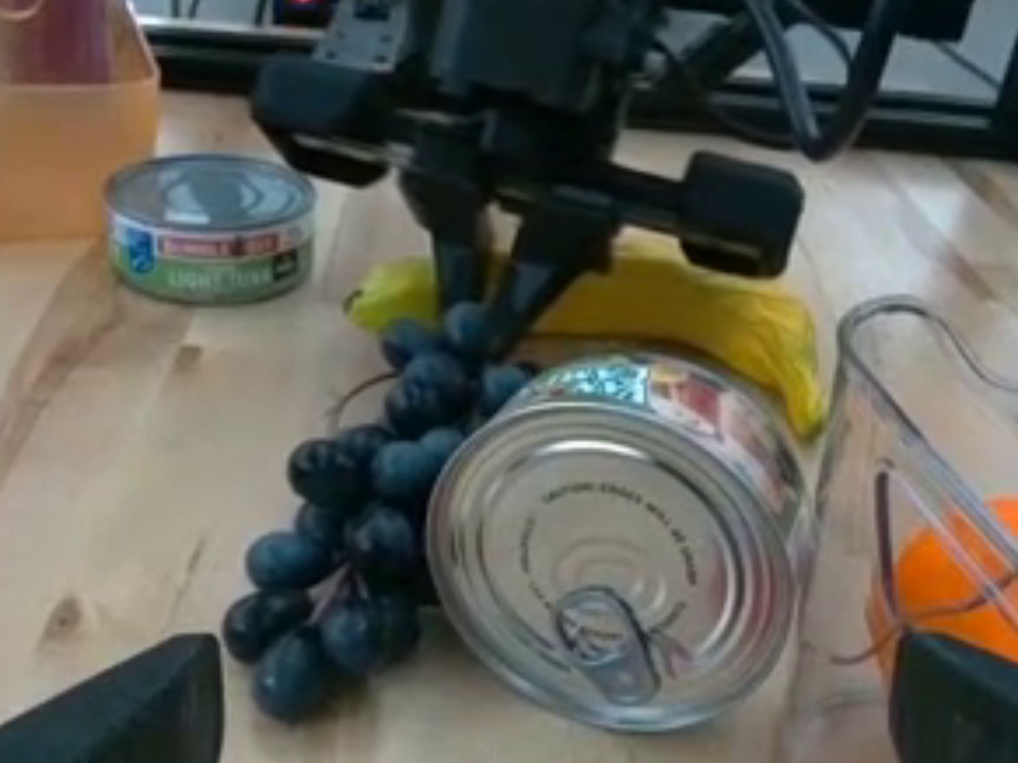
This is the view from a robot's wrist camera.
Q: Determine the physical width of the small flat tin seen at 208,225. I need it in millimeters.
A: Around 80 millimeters across.
